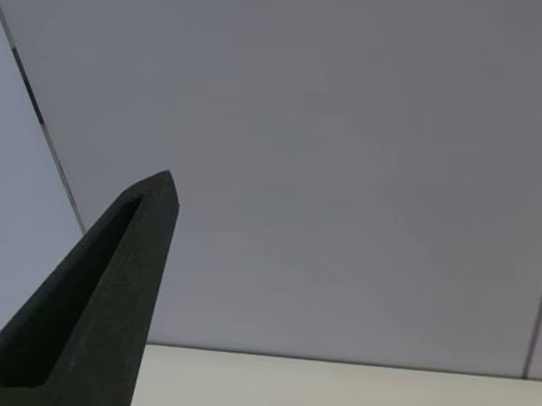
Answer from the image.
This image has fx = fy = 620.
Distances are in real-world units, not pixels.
Operator: Distance between the spot at (401, 204) and the spot at (187, 215) please
Use a full sentence.
Robot: The estimated distance from the spot at (187, 215) to the spot at (401, 204) is 19.1 cm.
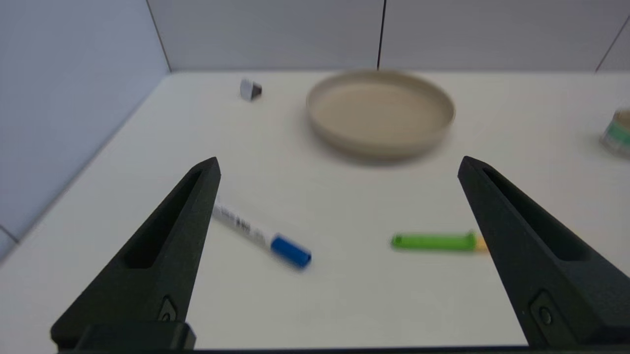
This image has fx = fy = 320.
Operator: Distance between the coffee capsule seen at (250, 89) and the spot at (79, 330) please
Use a full sentence.
Robot: The estimated distance from the spot at (79, 330) to the coffee capsule seen at (250, 89) is 50.9 cm.
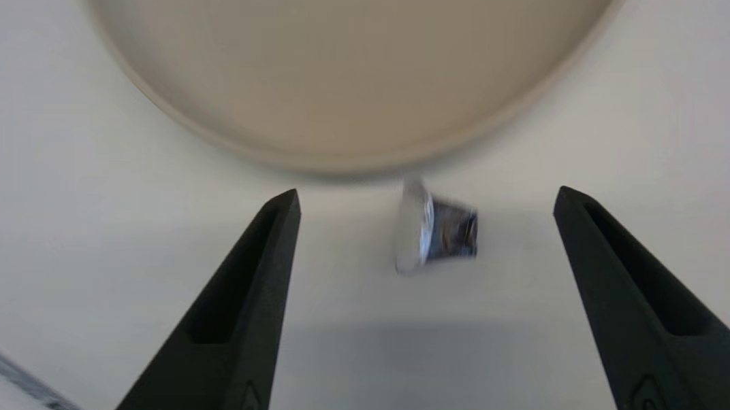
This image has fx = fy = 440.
Operator: Distance between the spot at (408, 75) and the beige plate seen at (351, 157) please
Use a full sentence.
Robot: The estimated distance from the beige plate seen at (351, 157) to the spot at (408, 75) is 4.1 cm.
